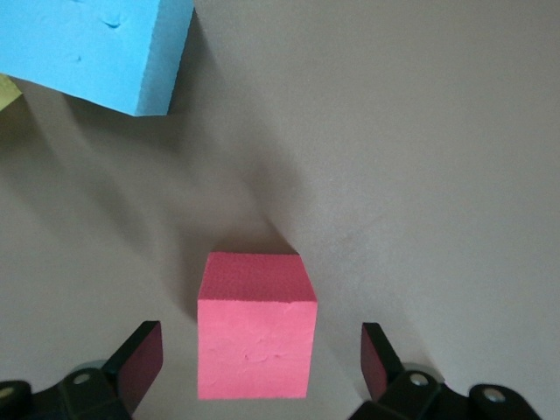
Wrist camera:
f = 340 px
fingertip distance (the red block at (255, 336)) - 1.0 centimetres
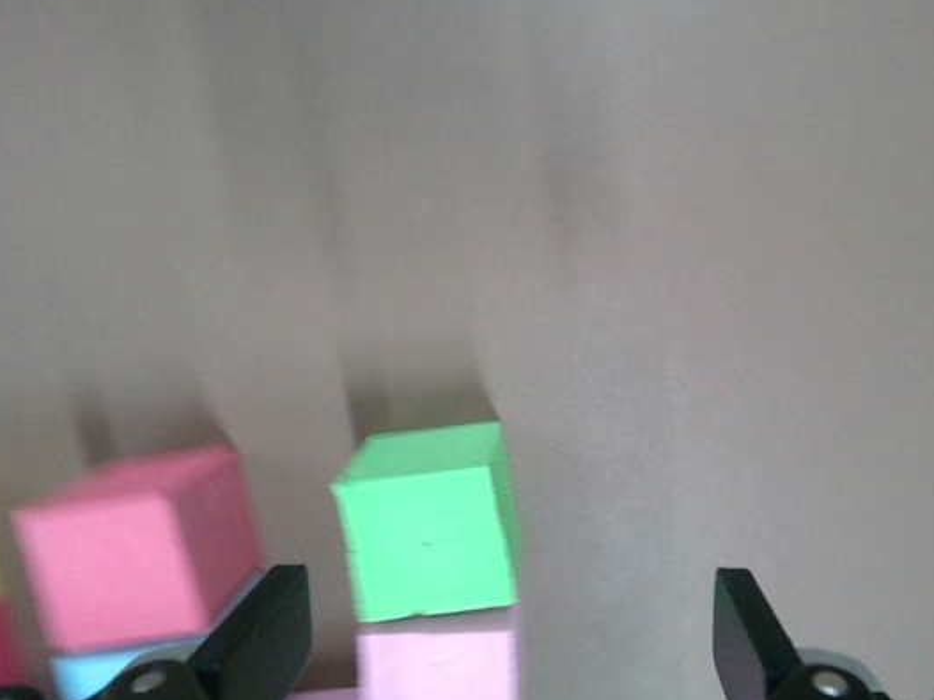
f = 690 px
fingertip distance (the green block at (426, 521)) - 9.9 centimetres
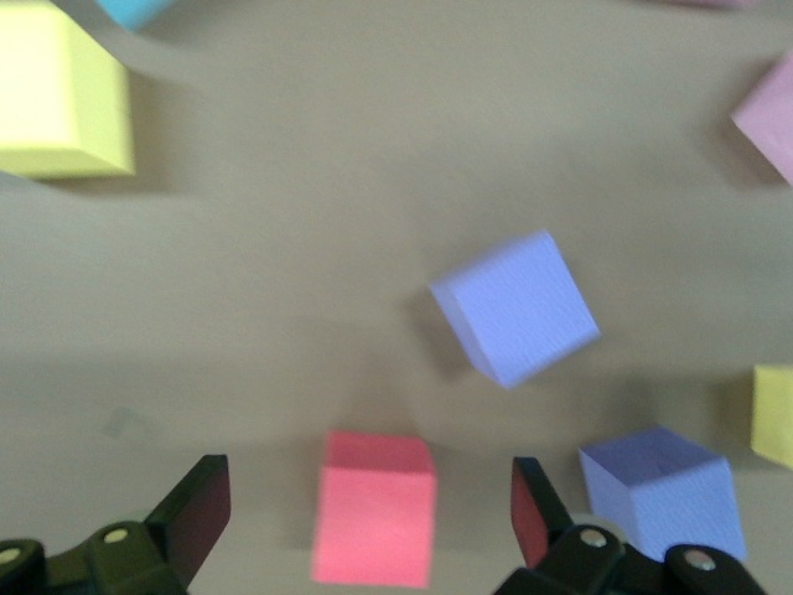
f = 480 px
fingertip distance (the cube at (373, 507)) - 8.7 centimetres
